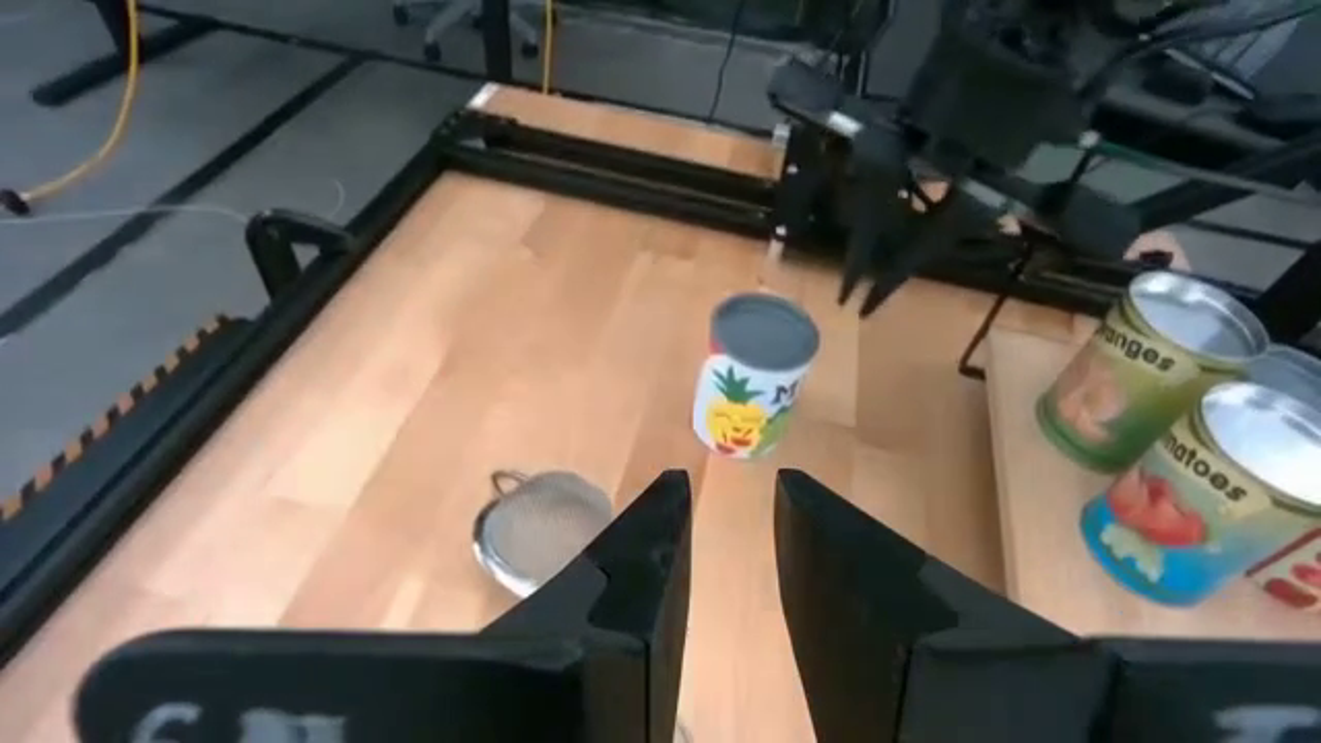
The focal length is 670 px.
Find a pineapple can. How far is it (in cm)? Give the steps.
Position in the image: (764, 329)
Edge pixels: (737, 456), (773, 295)
Span in pixels = sqrt((773 - 737)**2 + (456 - 295)**2) = 165 px
Actual span ~ 10.3 cm
Depth = focal length * actual span / span in pixels = 670 * 10.3 / 165 = 41.8 cm
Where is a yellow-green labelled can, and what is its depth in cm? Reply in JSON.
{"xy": [1181, 339], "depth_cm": 33.4}
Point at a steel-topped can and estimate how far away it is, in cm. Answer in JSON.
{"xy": [1212, 502], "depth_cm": 29.2}
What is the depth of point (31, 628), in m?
0.31
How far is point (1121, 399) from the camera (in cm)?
36.3
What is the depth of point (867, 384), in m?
0.49
